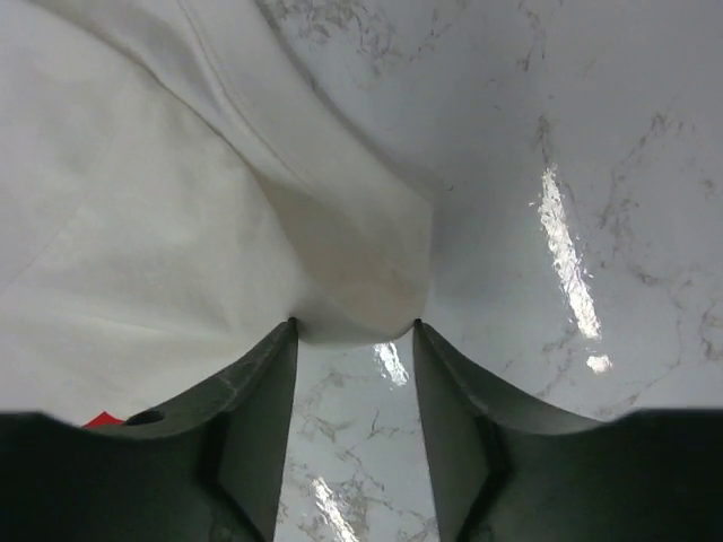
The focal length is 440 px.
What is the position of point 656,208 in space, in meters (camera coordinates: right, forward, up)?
(0.092, 0.135, 0.020)

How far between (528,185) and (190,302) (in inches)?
5.38

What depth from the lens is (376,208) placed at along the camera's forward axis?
0.15 m

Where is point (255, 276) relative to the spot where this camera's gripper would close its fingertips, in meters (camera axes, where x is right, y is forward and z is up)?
(-0.038, 0.021, 0.019)

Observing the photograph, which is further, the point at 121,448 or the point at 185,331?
the point at 185,331

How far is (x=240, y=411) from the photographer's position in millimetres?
80

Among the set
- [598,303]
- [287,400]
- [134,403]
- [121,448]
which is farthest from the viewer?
[134,403]

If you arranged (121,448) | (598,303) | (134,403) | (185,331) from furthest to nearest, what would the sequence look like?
1. (134,403)
2. (185,331)
3. (598,303)
4. (121,448)

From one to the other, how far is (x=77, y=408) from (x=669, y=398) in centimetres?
27.4

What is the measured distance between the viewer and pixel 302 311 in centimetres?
16.7

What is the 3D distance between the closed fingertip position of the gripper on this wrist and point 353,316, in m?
0.02

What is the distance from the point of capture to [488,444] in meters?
0.07

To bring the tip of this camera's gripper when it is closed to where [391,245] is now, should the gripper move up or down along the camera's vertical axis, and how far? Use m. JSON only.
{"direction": "up", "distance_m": 0.030}

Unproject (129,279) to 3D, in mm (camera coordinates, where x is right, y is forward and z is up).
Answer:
(-100, 191, -3)

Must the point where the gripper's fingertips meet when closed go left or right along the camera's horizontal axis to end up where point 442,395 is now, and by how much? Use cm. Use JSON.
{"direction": "right", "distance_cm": 2.1}

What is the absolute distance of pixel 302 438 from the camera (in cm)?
20.6

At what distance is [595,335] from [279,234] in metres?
0.12

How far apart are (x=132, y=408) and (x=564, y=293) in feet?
0.66

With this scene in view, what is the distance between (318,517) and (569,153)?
0.662 feet

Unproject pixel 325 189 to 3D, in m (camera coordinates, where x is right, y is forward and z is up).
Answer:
(-0.012, 0.157, 0.030)

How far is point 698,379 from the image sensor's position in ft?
0.49

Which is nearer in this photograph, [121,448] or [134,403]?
[121,448]

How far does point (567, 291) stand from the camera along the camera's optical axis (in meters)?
0.15

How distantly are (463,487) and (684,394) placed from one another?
0.392 feet

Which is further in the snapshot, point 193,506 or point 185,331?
point 185,331

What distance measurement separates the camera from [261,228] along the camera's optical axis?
16.5 cm

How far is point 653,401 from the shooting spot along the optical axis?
0.513ft
